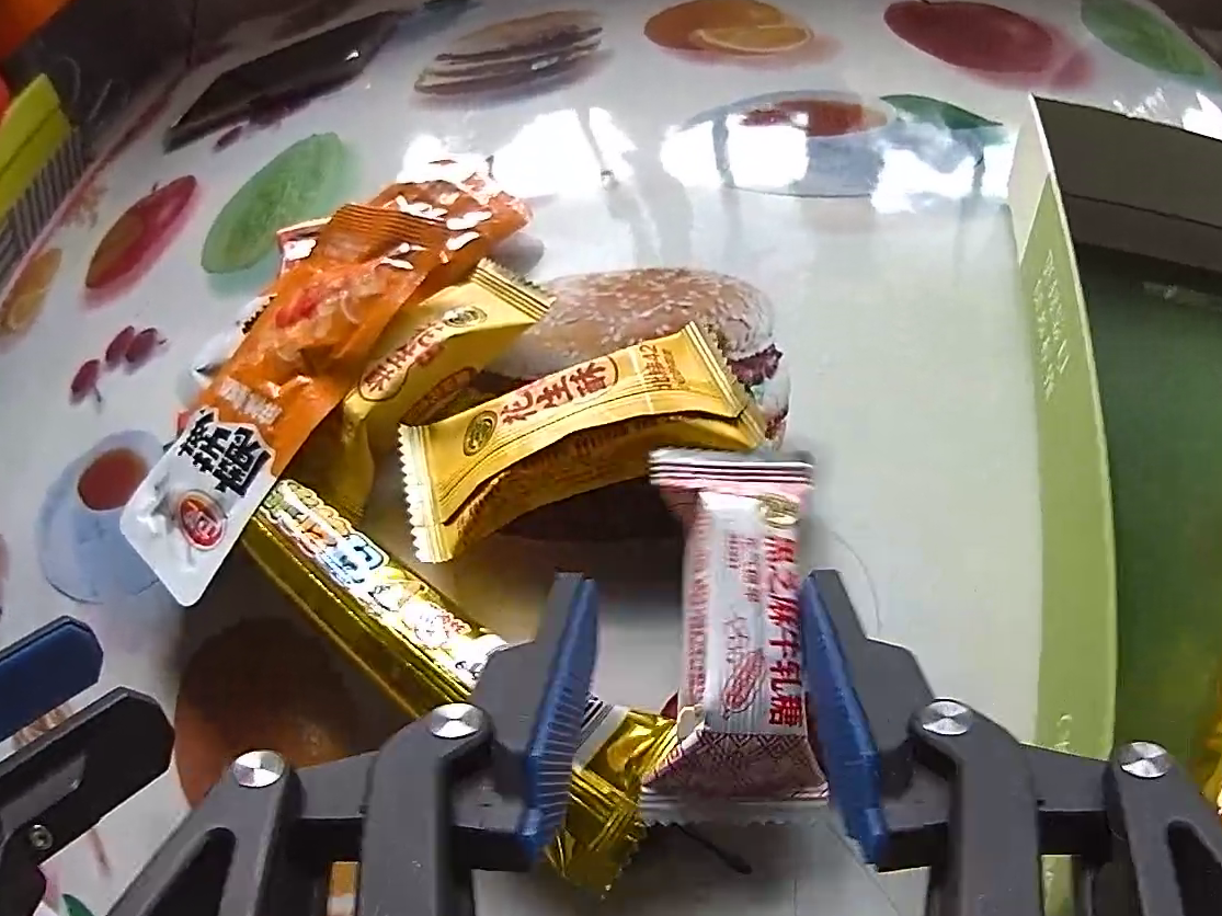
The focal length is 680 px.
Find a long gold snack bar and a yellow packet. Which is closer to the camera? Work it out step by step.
Long gold snack bar: at (406, 637), depth ≈ 11.5 cm
Yellow packet: at (582, 428), depth ≈ 13.7 cm
Comparison: 11.5 < 13.7
Answer: long gold snack bar
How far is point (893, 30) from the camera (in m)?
0.261
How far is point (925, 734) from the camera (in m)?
0.073
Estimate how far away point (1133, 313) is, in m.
0.158
